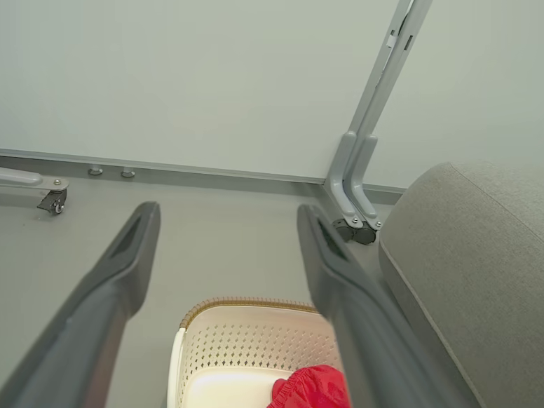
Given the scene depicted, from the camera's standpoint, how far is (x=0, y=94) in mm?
674

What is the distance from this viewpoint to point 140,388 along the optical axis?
1.673 feet

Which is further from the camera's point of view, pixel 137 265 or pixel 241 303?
pixel 241 303

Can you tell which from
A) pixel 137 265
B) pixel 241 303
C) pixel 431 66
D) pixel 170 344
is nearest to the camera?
pixel 137 265

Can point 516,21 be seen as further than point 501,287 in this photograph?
Yes

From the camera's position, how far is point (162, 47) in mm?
722

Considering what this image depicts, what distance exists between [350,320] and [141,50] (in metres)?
0.79

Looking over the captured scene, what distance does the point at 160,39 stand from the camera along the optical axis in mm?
710

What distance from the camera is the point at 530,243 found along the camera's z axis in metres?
0.52

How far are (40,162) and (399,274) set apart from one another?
0.90 metres

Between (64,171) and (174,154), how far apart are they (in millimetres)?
310

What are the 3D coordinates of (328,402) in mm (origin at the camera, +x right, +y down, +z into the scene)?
(75, 269, 482)

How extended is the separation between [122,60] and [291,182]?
626 millimetres

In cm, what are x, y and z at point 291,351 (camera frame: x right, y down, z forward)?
(3.0, 23.9, 57.1)

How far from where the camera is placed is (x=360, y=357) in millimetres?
69

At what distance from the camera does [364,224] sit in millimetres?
950

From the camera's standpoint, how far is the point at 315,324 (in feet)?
1.80

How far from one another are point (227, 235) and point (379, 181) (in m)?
0.53

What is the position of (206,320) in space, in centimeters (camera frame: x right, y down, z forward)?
(-9.5, 17.0, 49.3)

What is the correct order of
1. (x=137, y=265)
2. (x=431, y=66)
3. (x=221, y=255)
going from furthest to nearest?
(x=431, y=66)
(x=221, y=255)
(x=137, y=265)

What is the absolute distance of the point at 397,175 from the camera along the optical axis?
1112 mm

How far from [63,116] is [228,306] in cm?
61.1

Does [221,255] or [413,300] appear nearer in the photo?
[413,300]
